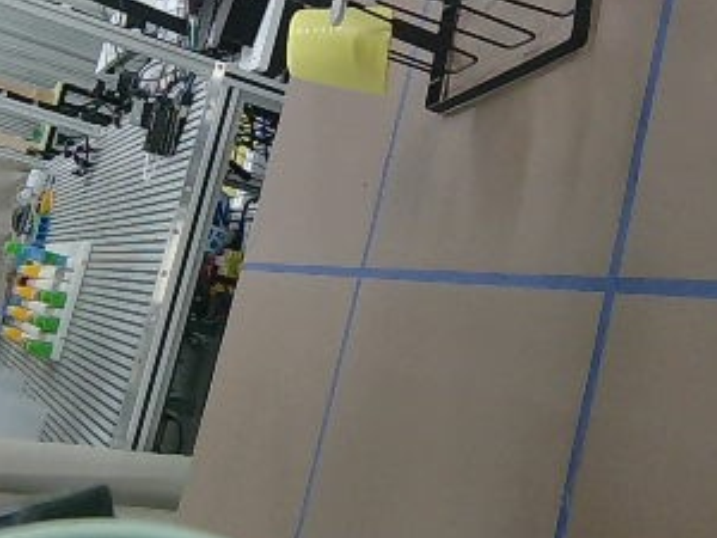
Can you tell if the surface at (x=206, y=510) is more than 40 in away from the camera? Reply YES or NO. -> YES.
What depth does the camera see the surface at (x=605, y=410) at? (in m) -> 0.680 m.
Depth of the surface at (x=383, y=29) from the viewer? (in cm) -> 88.7 cm.
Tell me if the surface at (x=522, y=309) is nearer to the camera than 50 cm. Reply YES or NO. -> NO.
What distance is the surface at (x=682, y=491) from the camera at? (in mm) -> 604 mm.
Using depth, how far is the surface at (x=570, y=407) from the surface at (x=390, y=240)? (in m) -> 0.355 m.
